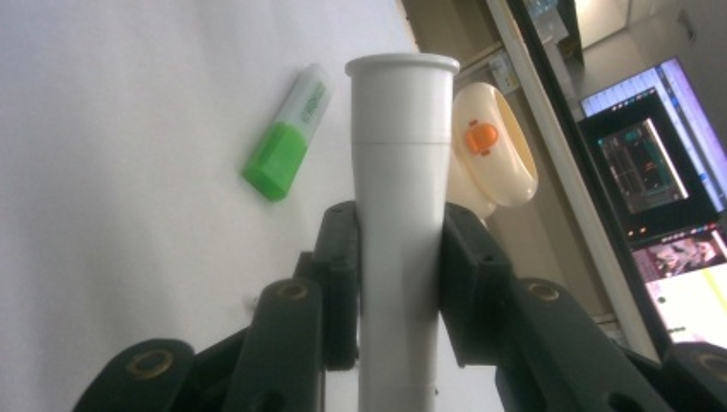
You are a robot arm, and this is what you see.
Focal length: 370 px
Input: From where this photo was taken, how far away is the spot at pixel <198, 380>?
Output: Depth: 5.8cm.
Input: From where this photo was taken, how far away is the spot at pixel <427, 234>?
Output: Depth: 8.3cm.
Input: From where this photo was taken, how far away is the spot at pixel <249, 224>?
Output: Depth: 17.9cm.
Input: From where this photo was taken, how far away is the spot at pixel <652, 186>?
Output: Depth: 157.9cm.
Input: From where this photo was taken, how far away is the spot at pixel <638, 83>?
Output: Depth: 376.2cm.
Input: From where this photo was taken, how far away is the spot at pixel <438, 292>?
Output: Depth: 8.7cm.
